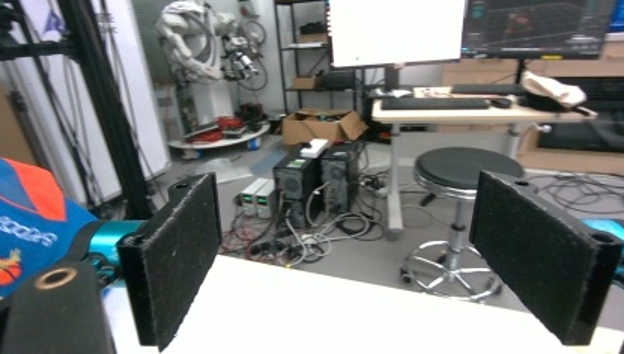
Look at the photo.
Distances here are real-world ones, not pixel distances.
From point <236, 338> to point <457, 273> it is 109 centimetres.
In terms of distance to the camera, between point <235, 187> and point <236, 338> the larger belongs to point <235, 187>.
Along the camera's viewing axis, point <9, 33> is 103 centimetres out.
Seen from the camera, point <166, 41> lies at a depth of 258 centimetres.
